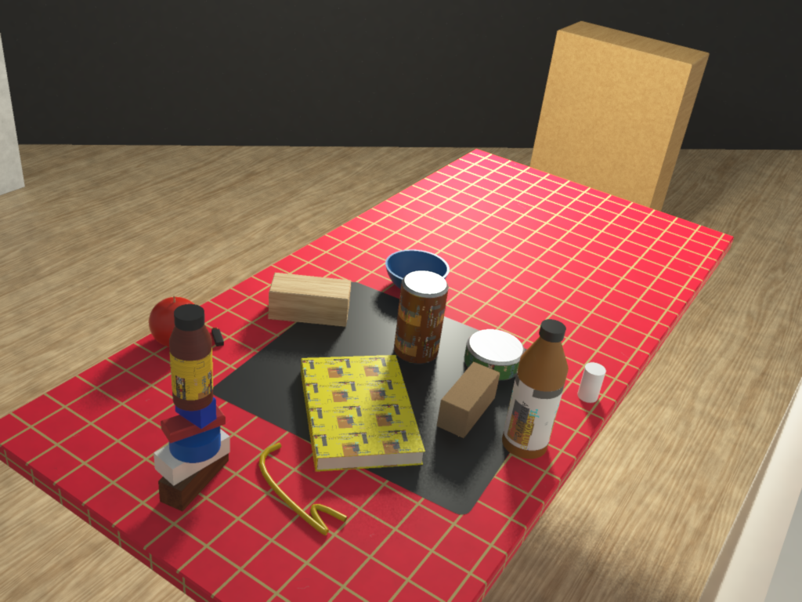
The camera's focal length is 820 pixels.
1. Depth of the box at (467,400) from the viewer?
Around 105.4 cm.
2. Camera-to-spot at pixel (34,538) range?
I'd estimate 187.8 cm.
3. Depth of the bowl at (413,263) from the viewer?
It's 138.5 cm away.
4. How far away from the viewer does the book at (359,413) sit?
I'd estimate 104.6 cm.
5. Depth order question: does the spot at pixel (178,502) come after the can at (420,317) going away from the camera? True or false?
false
